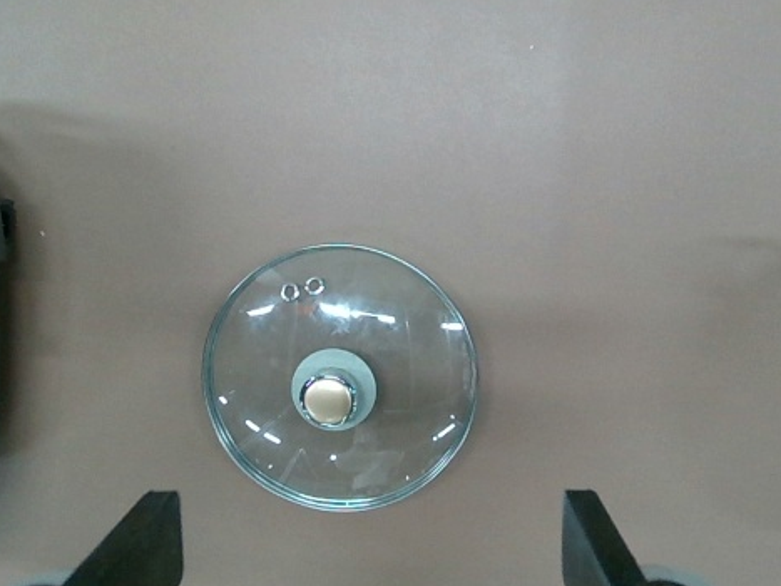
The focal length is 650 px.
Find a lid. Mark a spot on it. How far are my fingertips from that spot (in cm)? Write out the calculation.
Where the fingertips would meet: pixel (374, 505), depth ≈ 16.4 cm
Lid: pixel (340, 362), depth ≈ 53.1 cm
Forward = object depth − fingertip depth = 53.1 − 16.4 = 36.7 cm
Right of the fingertips ≈ -5.1 cm
Down from the fingertips ≈ 2.1 cm
Straight-line distance = √(forward² + right² + down²) = √(36.7² + (-5.1)² + 2.1²) = 37.1 cm
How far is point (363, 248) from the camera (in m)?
0.552
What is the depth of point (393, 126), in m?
0.540
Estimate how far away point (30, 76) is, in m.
0.543
